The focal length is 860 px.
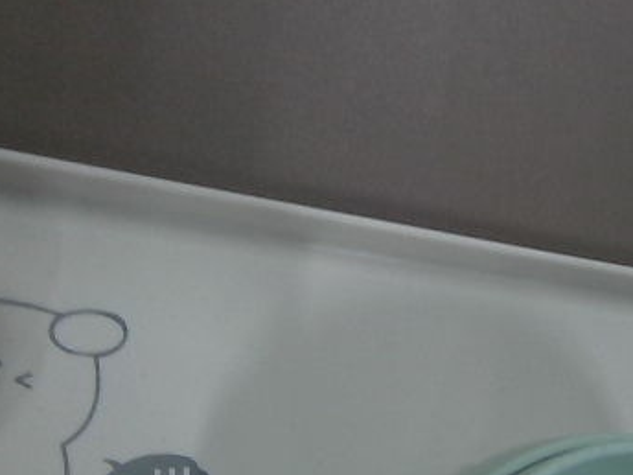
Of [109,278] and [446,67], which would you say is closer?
[109,278]

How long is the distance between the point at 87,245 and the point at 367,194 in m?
0.08

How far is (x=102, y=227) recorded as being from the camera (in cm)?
23.6

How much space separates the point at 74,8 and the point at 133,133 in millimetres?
37

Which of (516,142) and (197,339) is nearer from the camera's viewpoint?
(197,339)

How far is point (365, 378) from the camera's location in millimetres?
253

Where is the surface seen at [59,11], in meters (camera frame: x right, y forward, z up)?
(-0.068, 0.239, 0.061)

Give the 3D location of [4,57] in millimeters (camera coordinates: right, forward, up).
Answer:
(-81, 234, 47)

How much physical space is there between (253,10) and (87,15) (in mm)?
46

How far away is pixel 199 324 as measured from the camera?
0.791 feet

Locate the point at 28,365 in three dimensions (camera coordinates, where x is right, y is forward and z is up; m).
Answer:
(-0.074, 0.229, -0.033)

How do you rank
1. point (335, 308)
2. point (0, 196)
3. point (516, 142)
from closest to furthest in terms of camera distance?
point (0, 196), point (335, 308), point (516, 142)

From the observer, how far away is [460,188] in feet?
0.88

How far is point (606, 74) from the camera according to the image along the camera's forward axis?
28.5 centimetres

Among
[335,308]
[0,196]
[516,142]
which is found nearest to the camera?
[0,196]

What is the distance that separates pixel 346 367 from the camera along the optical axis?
25.1cm

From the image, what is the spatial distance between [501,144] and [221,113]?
0.09 m

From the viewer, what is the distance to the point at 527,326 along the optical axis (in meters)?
0.27

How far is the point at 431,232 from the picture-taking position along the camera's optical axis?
0.834 feet

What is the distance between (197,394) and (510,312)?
100mm

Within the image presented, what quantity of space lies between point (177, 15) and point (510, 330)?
137 millimetres

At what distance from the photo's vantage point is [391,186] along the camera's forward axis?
26.1cm
